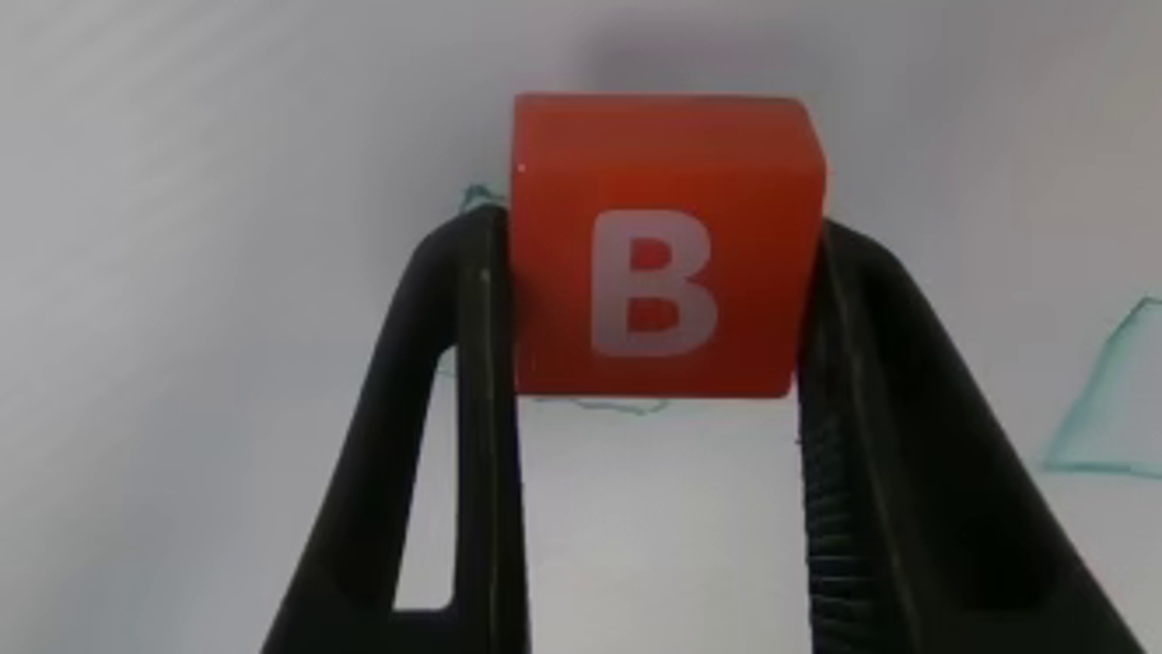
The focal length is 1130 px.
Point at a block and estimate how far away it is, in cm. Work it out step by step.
Pixel: (666, 183)
Endpoints: (512, 246), (817, 246)
Size in pixels = 817 − 512 = 305 px
Real size ≈ 3.1 cm
Depth = focal length × real size ÷ size in pixels = 1130 × 3.1 ÷ 305 = 11.5 cm
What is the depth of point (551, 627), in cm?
23.1
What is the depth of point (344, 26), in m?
0.153
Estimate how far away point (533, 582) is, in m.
0.223
